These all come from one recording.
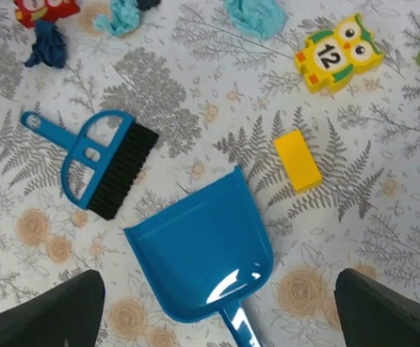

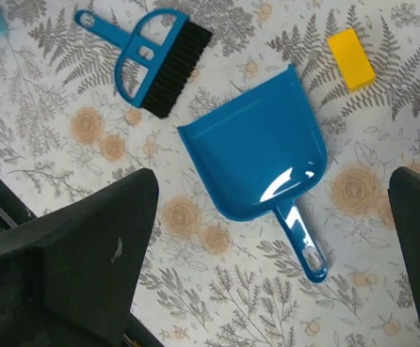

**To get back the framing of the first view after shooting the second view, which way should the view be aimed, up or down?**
up

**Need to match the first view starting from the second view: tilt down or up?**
up

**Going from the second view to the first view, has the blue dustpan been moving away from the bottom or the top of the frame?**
the top

